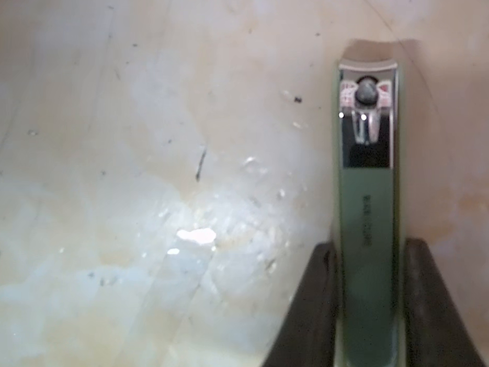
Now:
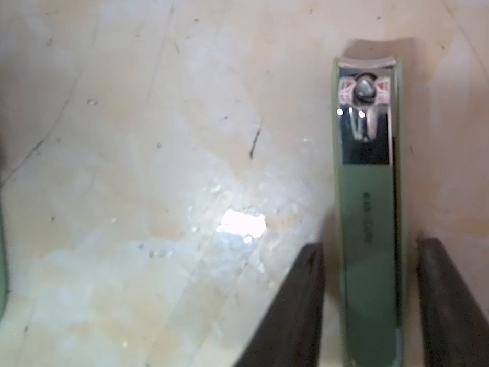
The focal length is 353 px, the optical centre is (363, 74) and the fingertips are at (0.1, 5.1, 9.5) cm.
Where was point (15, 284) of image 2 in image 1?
out of view
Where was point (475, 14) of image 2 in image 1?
[412, 27]
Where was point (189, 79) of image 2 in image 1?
[131, 104]
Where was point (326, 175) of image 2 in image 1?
[274, 193]
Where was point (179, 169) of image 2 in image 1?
[125, 195]
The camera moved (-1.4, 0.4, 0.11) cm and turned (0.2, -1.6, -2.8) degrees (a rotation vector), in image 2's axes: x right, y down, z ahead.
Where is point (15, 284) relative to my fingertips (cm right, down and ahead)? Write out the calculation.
In image 1: out of view, so can't triangulate
Depth: about 10.8 cm
Right of the camera: about -10.7 cm
Down from the camera: about 6.0 cm
From the fingertips = (right, down, depth) - fingertips = (-10.7, 6.0, 10.8) - (0.1, 5.1, 9.5) = (-10.8, 0.9, 1.3) cm
Is that point where the fingertips would close? no
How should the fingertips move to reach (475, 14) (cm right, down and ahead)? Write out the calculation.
In image 1: (412, 27)
Lens distortion: small
With the camera's turn undone = (412, 27) rotated by (-0.2, 1.6, 2.8) degrees = (424, 31)
Disparity in x = 424 - 475 = -51 px
Pixels from centre = 424 - 363 = 61 px
Depth = (focal length * move right - pixels from centre * move ahead) / disparity = (353 * (-1.4) - 61 * 0.11) / (-51) = (-494.2 - 6.71) / (-51) = -500.91 / (-51) = 9.8 cm
Right of the camera = (x - centre x) * depth / focal length = (475 - 363) * 9.8 / 353 = 3.1 cm
Down from the camera = (y - centre y) * depth / focal length = (14 - 74) * 9.8 / 353 = -1.7 cm
From the fingertips = (right, down, depth) - fingertips = (3.1, -1.7, 9.8) - (0.1, 5.1, 9.5) = (3.0, -6.8, 0.3) cm
Is that point where the fingertips would close? no
